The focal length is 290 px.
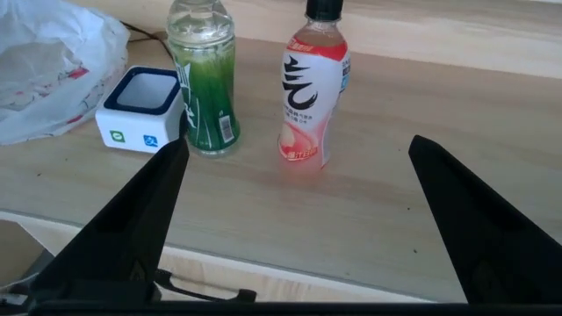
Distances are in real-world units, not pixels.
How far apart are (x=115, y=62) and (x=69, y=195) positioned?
0.818 ft

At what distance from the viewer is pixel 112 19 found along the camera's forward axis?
522mm

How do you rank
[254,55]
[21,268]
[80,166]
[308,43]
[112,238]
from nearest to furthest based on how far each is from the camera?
[112,238] → [308,43] → [80,166] → [254,55] → [21,268]

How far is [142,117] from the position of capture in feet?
1.162

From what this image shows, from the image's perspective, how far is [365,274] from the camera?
11.66 inches

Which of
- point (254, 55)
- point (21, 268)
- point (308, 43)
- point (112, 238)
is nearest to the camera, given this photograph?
point (112, 238)

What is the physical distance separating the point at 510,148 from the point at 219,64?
18.13 inches

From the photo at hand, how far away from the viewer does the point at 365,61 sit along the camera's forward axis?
0.605 meters

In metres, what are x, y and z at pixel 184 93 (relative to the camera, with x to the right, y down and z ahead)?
(-0.108, -0.073, 0.324)

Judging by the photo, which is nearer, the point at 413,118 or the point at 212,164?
the point at 212,164

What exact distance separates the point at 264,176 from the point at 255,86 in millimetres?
214

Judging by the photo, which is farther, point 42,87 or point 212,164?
point 42,87

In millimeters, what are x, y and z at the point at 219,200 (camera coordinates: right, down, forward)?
(-73, 51, 344)

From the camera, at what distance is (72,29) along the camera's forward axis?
529 mm

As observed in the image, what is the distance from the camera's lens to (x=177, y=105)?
0.379 m

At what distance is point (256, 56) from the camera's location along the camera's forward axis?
1.987ft

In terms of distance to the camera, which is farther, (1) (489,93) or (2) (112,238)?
(1) (489,93)

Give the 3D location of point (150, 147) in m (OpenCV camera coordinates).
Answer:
(-0.171, -0.013, 0.377)

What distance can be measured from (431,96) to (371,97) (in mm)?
116

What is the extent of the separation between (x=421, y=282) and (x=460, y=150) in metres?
0.238

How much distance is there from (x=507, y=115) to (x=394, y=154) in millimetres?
261

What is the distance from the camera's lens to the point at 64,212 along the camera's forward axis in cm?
32.4

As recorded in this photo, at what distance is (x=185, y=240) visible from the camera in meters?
0.307
